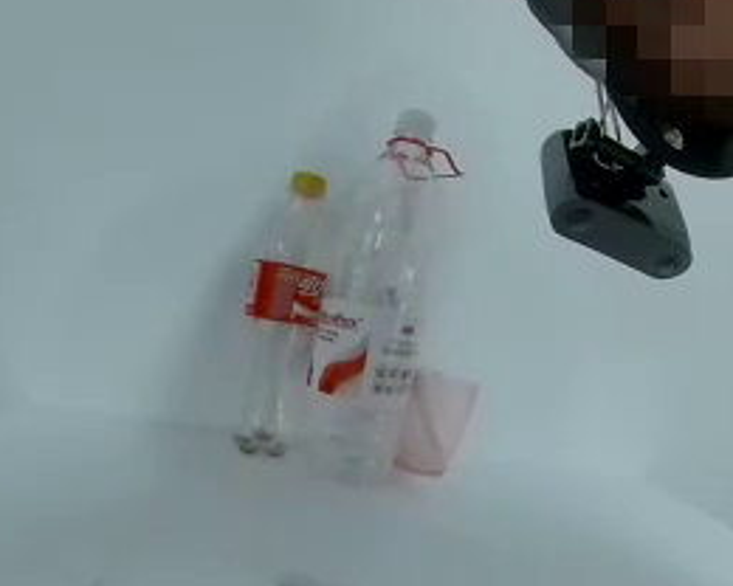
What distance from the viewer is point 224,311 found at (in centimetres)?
41.0

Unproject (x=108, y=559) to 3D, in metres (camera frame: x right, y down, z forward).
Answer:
(-0.183, 0.165, 0.231)

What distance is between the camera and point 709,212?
1.843 feet

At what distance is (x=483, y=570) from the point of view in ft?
0.866

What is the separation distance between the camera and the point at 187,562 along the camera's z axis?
0.812ft

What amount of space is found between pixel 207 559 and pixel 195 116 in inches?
14.65

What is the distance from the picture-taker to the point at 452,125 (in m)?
0.452

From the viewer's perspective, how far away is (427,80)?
0.441m

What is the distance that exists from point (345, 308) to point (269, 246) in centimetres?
10.3

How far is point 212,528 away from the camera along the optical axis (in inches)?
11.28

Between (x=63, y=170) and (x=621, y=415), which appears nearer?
(x=63, y=170)

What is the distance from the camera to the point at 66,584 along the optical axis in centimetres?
19.8

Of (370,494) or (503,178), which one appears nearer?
(370,494)

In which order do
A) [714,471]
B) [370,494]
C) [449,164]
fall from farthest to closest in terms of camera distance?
[714,471]
[449,164]
[370,494]

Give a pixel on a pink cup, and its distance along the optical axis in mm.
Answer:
[435, 421], 433 mm

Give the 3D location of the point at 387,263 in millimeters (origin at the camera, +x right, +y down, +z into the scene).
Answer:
(19, -27, 396)

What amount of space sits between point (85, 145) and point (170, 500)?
1.053ft

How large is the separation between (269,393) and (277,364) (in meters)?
0.029
